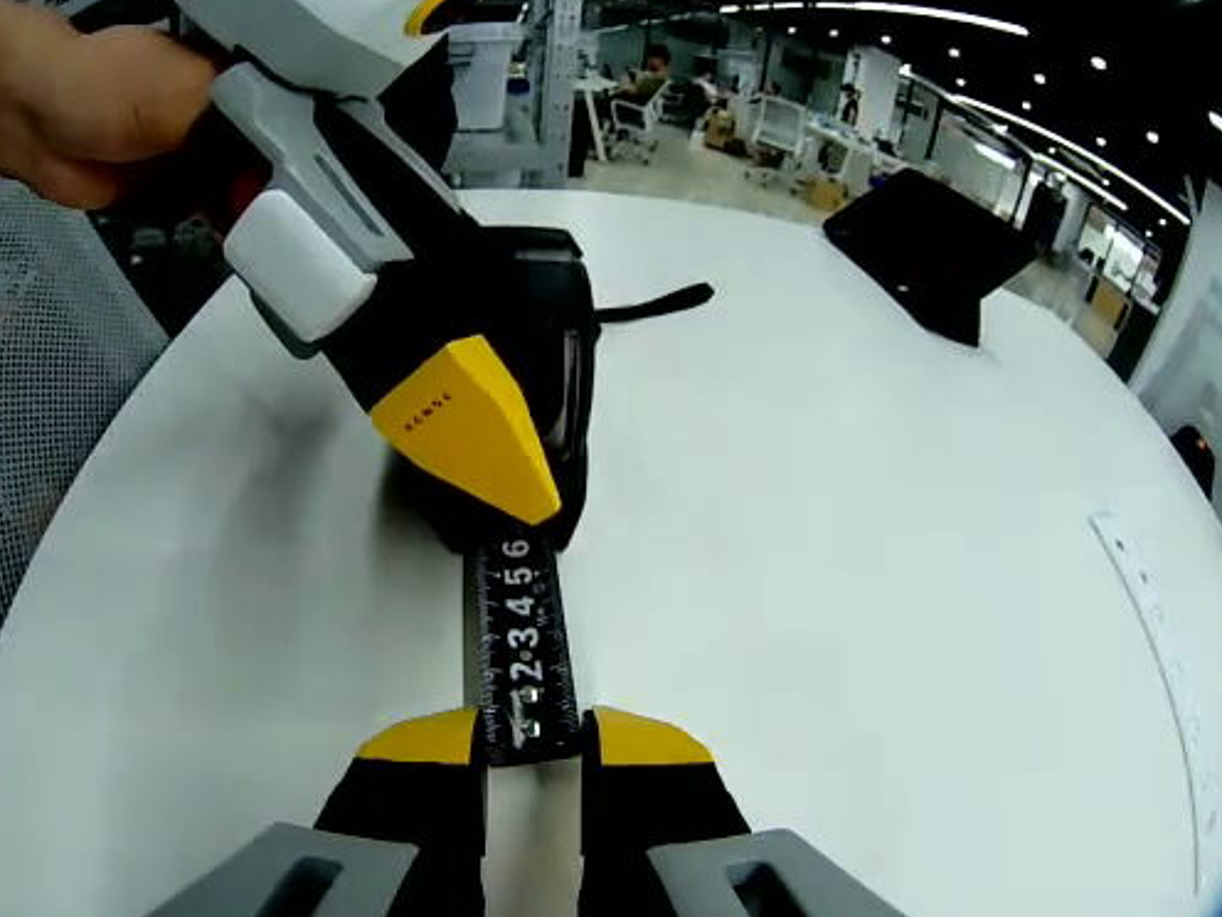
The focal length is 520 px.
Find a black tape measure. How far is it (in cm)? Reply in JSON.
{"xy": [526, 701], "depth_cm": 11.3}
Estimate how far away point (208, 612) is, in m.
0.142
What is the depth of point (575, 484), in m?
0.157
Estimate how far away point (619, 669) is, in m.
0.142
